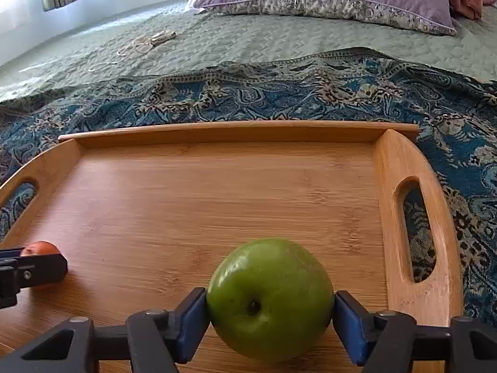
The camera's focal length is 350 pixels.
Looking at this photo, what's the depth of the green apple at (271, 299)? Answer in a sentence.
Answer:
Relative to the camera, the green apple at (271, 299) sits at a depth of 0.117 m.
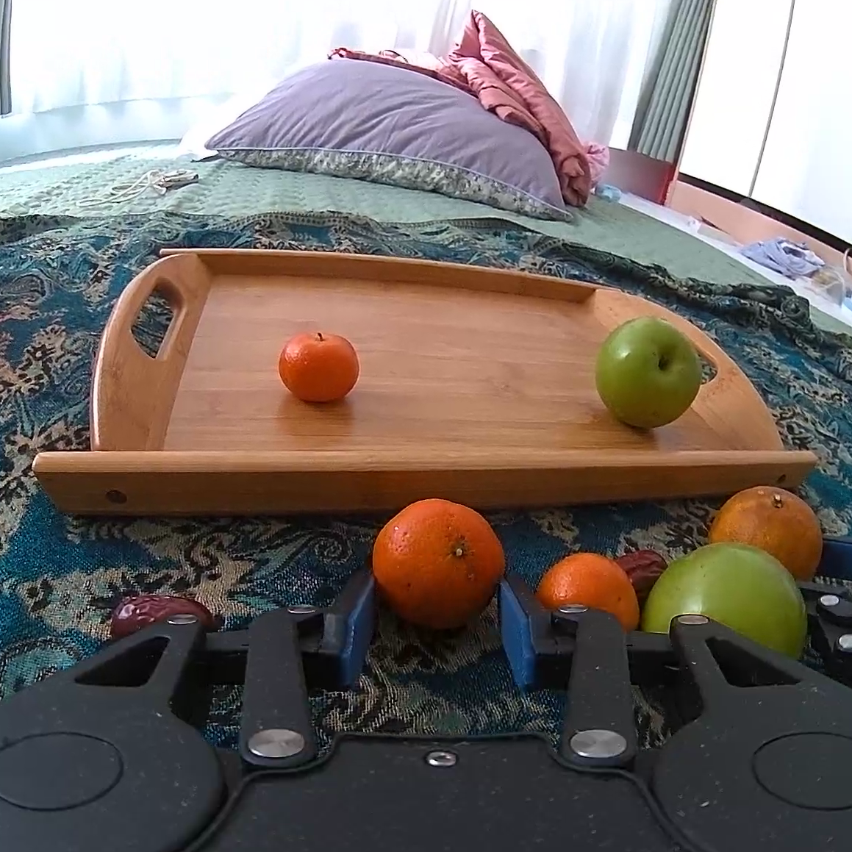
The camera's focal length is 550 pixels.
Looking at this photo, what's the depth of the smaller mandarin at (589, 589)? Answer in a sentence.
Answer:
Relative to the camera, the smaller mandarin at (589, 589) sits at a depth of 0.148 m.
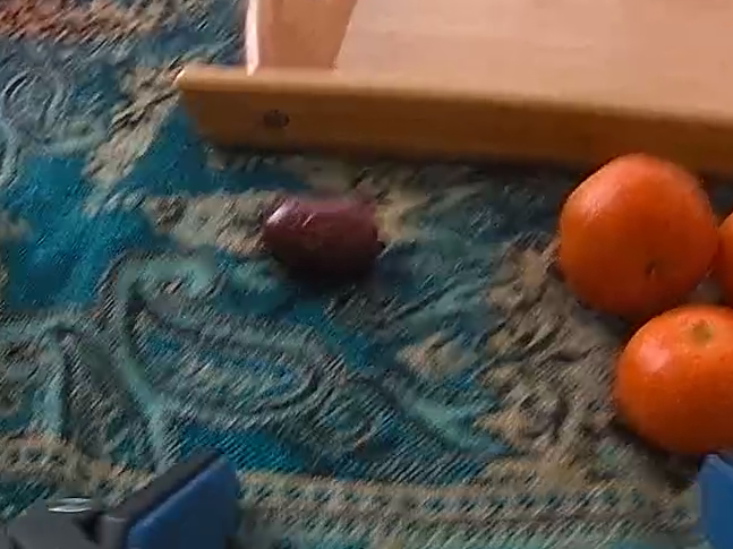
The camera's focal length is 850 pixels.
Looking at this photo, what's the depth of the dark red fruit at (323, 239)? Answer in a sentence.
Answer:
Relative to the camera, the dark red fruit at (323, 239) sits at a depth of 0.207 m.
